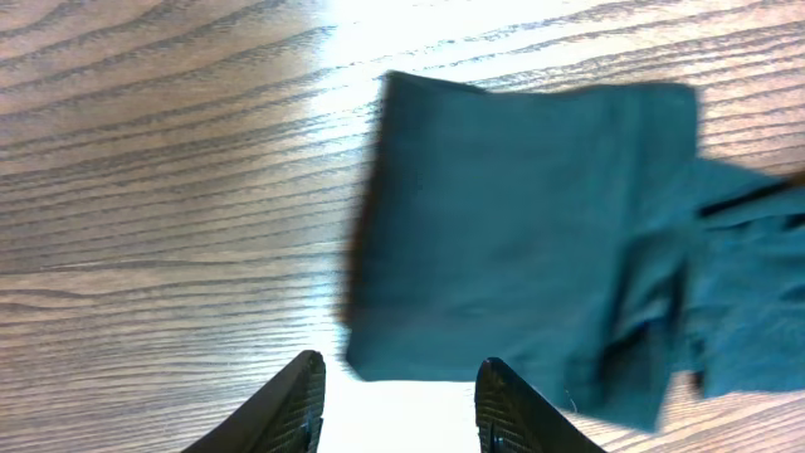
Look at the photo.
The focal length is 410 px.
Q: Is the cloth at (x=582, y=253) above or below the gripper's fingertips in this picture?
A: above
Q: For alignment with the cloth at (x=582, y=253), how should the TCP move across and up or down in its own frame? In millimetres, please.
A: 98mm right / 38mm down
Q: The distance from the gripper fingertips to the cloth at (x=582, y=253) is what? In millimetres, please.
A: about 160mm
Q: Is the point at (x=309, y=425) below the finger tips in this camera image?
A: yes
